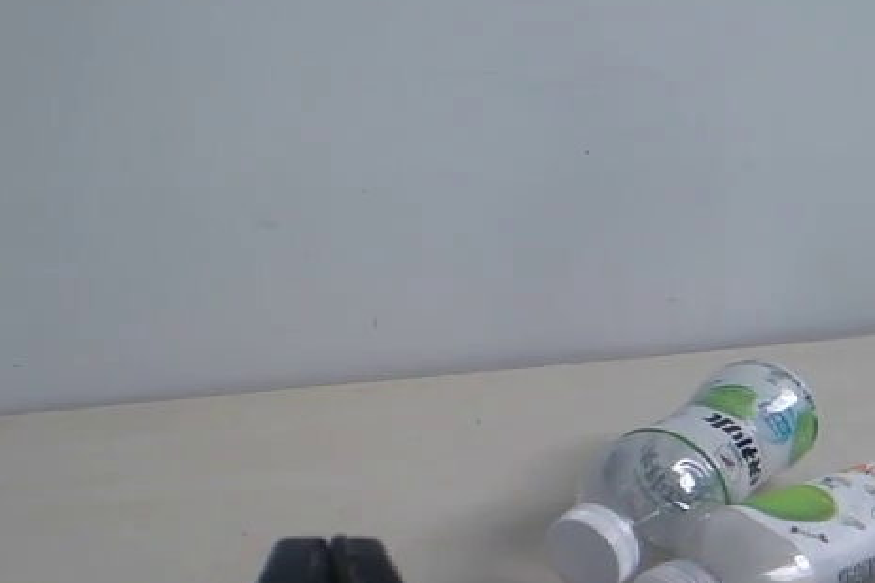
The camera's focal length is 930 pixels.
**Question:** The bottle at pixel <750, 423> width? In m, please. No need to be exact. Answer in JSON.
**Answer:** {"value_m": 0.05}

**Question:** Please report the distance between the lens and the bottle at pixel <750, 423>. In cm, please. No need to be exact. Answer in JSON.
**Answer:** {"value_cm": 49}

